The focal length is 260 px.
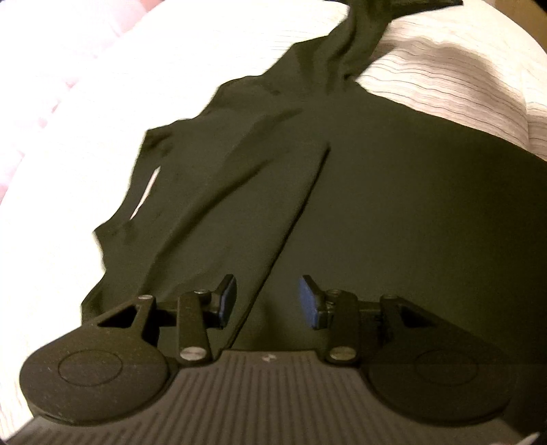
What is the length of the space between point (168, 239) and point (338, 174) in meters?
0.192

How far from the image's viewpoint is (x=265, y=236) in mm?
242

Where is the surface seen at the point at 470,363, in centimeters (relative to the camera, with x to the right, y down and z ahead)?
(5.3, 3.7, 4.5)

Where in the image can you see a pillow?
(21, 68)

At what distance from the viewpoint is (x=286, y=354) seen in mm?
63

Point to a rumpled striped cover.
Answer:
[462,86]

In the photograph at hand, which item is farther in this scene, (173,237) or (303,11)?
(303,11)

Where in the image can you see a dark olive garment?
(376, 205)

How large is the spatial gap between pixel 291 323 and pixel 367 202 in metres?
0.130

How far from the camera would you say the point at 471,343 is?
5.3cm

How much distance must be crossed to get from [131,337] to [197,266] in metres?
0.191

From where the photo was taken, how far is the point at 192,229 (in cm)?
26.7

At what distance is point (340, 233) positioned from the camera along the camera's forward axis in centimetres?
22.6

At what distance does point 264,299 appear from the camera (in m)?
0.223

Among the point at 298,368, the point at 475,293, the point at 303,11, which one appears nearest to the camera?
the point at 298,368

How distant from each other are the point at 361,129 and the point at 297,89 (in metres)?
0.103

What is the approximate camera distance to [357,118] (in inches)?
10.46

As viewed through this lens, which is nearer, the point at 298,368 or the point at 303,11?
the point at 298,368

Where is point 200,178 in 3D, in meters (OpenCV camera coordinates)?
(-0.085, -0.054, 0.288)

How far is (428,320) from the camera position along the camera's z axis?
2.89 inches
